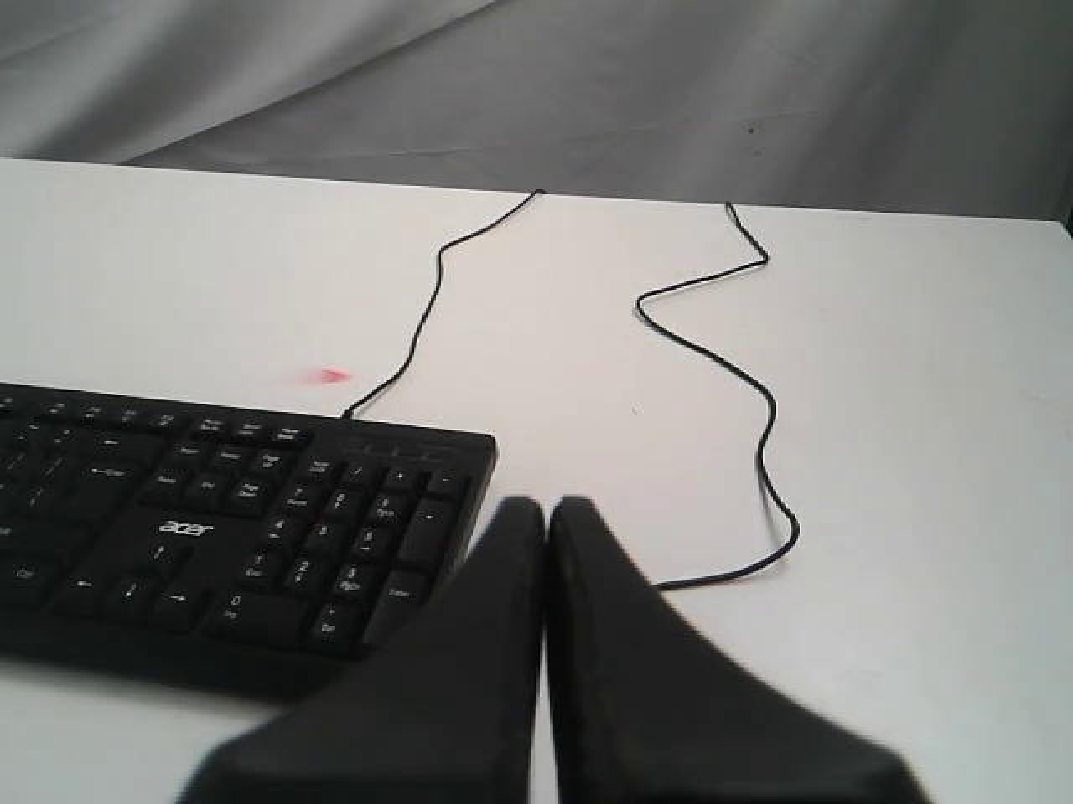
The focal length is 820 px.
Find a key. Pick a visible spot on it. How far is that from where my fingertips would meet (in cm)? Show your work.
Where the fingertips would meet: pixel (547, 598), depth: about 12.0 cm
Key: pixel (255, 618), depth: about 30.3 cm
Ahead = object depth - fingertip depth = 30.3 - 12.0 = 18.3 cm
Right of the fingertips: about -10.4 cm
Down from the fingertips: about 5.8 cm
Total distance = sqrt(ahead^2 + right^2 + down^2) = sqrt(18.3^2 + (-10.4)^2 + 5.8^2) = 21.8 cm
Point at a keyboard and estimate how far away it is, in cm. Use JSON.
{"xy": [232, 551], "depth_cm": 33.0}
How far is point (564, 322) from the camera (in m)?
0.519
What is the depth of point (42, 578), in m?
0.321
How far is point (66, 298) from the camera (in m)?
0.542
